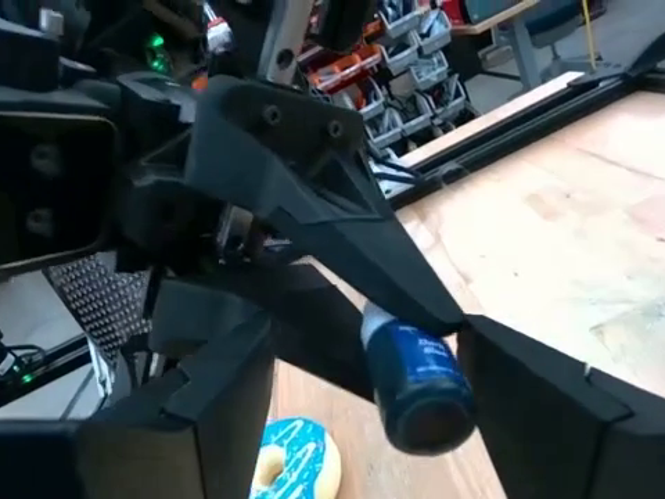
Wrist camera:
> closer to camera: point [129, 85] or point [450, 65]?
point [129, 85]
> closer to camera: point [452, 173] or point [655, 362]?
point [655, 362]
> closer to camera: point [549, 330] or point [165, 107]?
point [165, 107]
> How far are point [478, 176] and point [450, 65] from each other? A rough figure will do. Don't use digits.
one thousand five hundred eighty-five millimetres
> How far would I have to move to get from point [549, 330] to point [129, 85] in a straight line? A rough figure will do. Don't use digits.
two hundred eighty-nine millimetres
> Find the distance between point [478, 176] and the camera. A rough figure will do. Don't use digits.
five hundred forty-five millimetres
